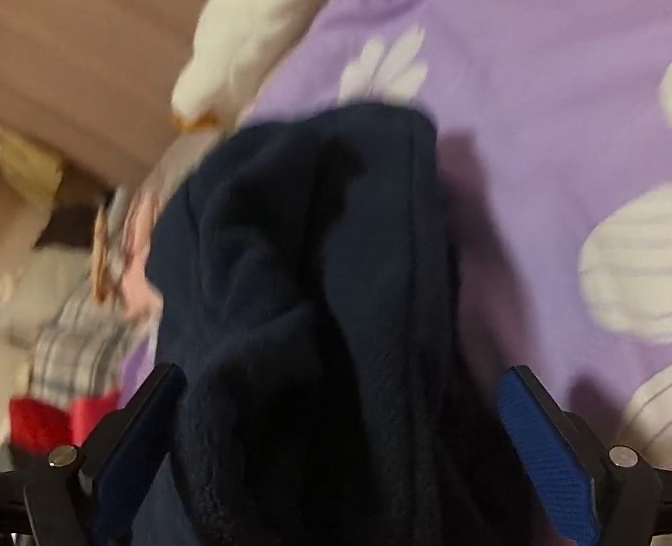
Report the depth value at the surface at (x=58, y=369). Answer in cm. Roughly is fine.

Around 98 cm

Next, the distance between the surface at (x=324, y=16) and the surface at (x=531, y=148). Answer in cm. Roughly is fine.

Around 41 cm

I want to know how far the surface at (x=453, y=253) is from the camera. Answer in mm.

Around 185 mm

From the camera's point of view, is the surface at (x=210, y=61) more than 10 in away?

Yes

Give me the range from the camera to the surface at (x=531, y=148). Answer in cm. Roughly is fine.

Around 17 cm

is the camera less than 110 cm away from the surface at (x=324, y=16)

Yes

